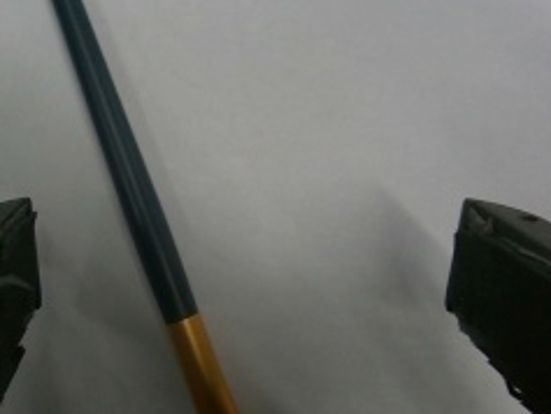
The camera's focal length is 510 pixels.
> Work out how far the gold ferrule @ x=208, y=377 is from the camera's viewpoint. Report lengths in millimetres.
109mm.
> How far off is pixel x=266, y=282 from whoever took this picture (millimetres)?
114mm.
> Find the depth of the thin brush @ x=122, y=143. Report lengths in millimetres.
108mm.
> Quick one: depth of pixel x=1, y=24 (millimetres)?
106mm.
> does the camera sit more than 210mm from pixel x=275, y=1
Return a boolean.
False
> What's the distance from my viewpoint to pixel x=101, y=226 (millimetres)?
109mm.
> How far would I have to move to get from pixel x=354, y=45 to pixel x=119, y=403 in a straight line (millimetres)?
96mm.
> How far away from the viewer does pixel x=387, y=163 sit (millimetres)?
119mm.
